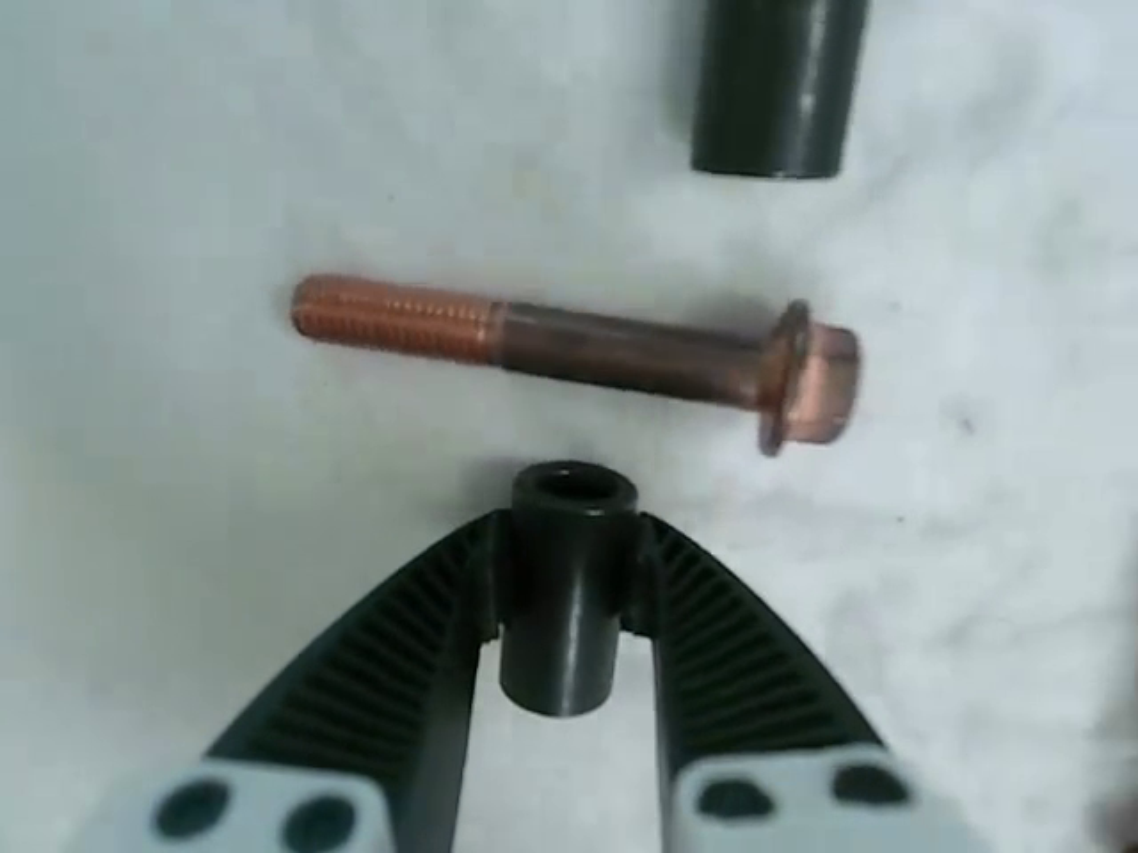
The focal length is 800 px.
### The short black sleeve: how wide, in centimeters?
1.9 cm.

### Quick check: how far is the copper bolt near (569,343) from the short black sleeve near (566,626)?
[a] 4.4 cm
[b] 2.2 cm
[a]

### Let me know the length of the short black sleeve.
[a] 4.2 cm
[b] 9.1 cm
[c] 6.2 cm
[a]

